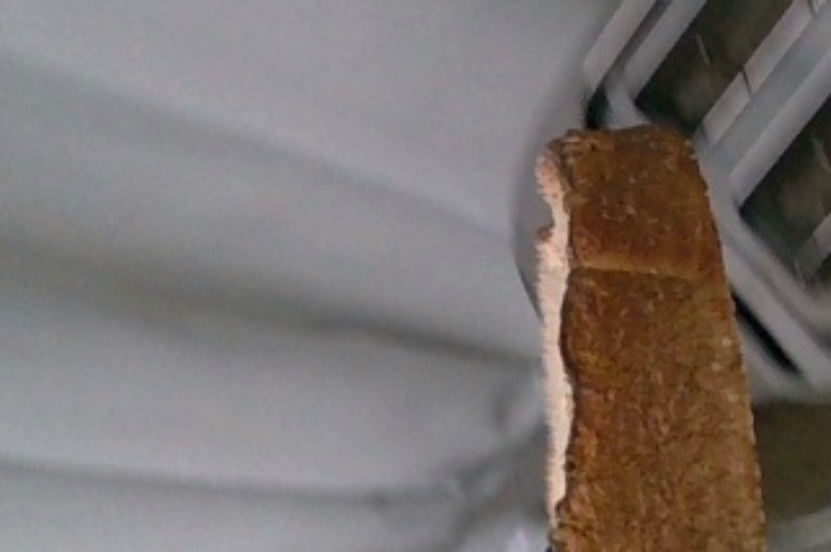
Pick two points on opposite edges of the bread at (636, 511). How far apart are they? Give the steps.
Physical span ≈ 1.6 cm
Endpoints: (550, 516), (759, 506)
Apparent span = √((759 − 550)² + (516 − 506)²) = 209 px
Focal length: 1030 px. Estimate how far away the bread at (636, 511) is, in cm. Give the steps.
Distance = focal length × physical span ÷ apparent span = 1030 × 1.6 ÷ 209 = 7.9 cm
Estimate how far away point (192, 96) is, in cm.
34.1
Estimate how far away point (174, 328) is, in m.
0.409
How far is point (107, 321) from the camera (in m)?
0.393
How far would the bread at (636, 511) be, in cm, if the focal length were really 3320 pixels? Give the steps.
Distance = focal length × physical span ÷ apparent span = 3320 × 1.6 ÷ 209 = 25.4 cm
